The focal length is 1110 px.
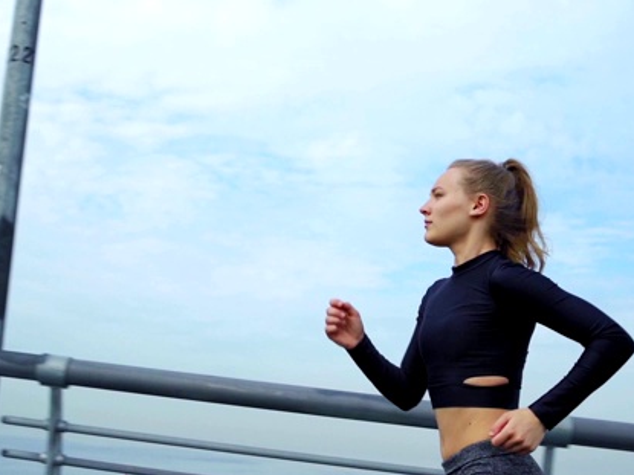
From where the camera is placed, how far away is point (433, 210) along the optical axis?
11.2 ft

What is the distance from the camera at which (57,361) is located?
4.52 metres

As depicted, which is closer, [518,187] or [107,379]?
[518,187]

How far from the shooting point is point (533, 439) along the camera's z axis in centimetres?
293

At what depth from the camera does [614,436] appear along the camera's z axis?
4315mm

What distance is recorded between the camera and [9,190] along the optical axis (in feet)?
15.1

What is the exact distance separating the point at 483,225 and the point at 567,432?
1.33m

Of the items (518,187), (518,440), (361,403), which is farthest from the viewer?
(361,403)

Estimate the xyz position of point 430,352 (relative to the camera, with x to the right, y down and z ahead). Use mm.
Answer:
(330, 335, 3250)

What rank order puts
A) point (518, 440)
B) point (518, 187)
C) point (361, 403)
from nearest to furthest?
point (518, 440) → point (518, 187) → point (361, 403)

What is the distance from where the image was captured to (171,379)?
446 centimetres

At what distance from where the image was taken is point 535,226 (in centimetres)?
343

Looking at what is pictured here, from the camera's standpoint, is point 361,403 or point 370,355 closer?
point 370,355

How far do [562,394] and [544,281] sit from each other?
1.01ft

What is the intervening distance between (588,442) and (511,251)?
1.31 meters

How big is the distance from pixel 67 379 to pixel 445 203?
6.38 feet

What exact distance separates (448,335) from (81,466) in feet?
6.79

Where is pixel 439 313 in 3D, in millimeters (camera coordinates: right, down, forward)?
(360, 225, 3277)

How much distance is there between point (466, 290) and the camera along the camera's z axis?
10.6 feet

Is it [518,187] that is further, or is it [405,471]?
[405,471]

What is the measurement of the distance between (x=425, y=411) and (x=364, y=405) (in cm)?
24

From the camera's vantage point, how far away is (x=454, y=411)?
10.3ft

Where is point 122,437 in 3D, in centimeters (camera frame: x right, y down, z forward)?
(-79, 82, 451)
